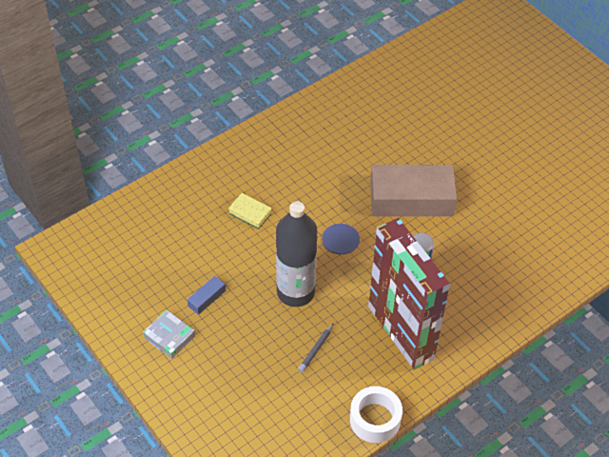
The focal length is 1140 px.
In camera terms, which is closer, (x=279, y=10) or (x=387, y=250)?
(x=387, y=250)

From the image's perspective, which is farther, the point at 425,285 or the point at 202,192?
the point at 202,192

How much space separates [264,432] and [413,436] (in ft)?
3.639

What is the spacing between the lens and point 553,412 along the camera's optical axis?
3457mm

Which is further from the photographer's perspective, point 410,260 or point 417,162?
point 417,162

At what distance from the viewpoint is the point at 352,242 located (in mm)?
2683

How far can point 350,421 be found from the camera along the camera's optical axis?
2.399 meters

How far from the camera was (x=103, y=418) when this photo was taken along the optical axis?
3424 mm

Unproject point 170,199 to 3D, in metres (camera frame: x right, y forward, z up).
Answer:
(-0.323, 2.757, 0.070)

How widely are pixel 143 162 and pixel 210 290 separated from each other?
1.551 metres

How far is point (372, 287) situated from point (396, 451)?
3.357 feet

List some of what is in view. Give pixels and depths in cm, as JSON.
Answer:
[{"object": "marker", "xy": [315, 349], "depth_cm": 249.6}, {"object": "box", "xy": [407, 293], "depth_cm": 233.8}]

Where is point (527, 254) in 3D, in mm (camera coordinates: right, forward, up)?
(522, 2674, -61)

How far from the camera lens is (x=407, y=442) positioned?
3391mm

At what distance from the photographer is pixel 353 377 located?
2.471 m

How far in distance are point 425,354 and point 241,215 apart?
22.35 inches

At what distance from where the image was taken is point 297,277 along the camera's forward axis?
2.483m

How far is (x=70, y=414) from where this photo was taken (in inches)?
135.04
